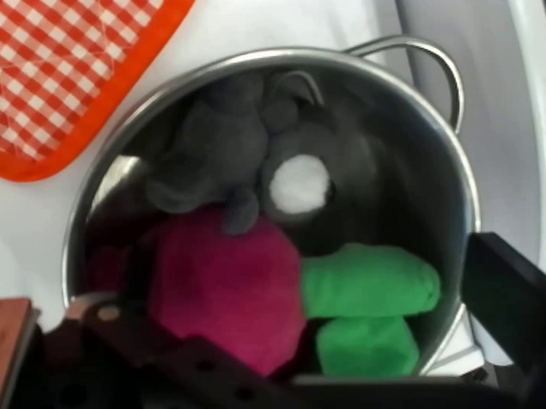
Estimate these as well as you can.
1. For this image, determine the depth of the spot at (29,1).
Approximately 0.173 m.
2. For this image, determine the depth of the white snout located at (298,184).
Approximately 0.181 m.
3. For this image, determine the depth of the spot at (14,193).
Approximately 0.190 m.
